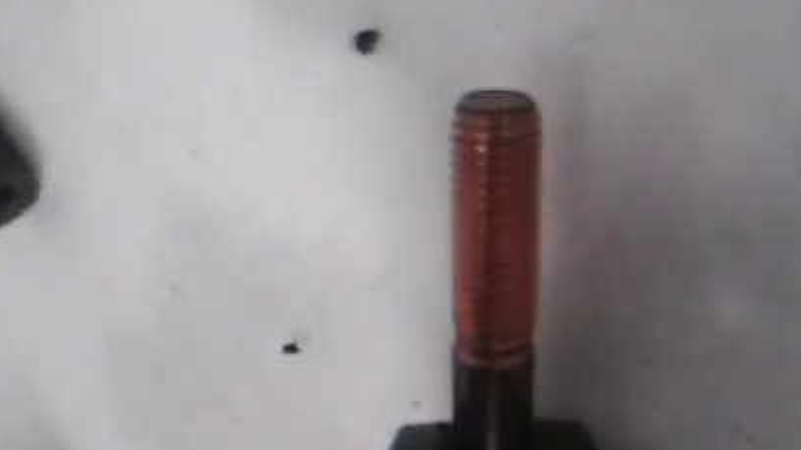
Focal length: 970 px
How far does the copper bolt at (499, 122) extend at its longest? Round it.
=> Approximately 3cm.
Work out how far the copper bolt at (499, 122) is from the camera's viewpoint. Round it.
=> About 10cm from the camera.
